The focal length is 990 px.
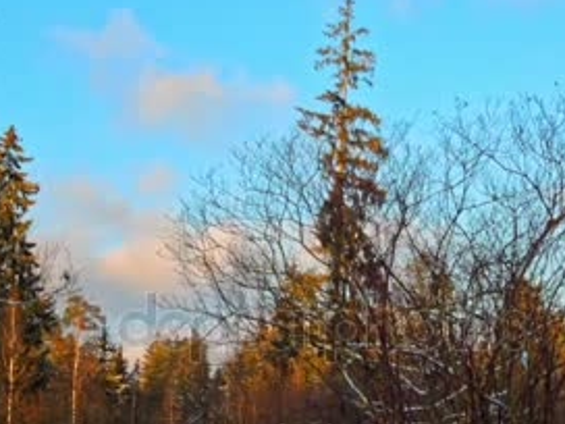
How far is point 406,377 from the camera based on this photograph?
208 inches

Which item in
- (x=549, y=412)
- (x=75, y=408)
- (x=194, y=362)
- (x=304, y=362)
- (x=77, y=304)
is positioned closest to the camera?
(x=549, y=412)

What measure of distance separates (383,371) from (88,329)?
25173mm

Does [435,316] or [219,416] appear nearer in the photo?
[435,316]

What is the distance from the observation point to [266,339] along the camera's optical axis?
6.44 m

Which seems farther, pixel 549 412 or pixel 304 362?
pixel 304 362

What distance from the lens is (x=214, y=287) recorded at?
22.1 ft

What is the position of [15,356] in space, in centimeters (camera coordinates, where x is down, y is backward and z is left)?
(262, -1819, 485)

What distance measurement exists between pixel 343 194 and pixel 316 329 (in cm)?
84

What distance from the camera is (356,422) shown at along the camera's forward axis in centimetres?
564

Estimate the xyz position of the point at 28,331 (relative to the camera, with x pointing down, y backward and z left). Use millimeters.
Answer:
(2715, -22732, 5779)

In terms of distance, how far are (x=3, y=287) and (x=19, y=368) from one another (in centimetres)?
241

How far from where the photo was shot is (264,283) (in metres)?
6.45

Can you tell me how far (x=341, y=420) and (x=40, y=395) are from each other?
1646 centimetres

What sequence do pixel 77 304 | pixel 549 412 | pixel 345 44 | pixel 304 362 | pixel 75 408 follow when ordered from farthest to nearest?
pixel 77 304
pixel 345 44
pixel 75 408
pixel 304 362
pixel 549 412

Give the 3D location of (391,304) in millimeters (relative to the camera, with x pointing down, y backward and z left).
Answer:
(502, -5348, -595)

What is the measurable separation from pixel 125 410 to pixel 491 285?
1290cm

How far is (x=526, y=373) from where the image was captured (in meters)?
5.04

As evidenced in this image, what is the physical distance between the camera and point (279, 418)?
15.7 meters

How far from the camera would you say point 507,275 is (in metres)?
5.25

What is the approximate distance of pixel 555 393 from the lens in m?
5.04

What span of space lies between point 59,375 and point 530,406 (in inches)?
926

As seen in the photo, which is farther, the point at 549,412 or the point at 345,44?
the point at 345,44
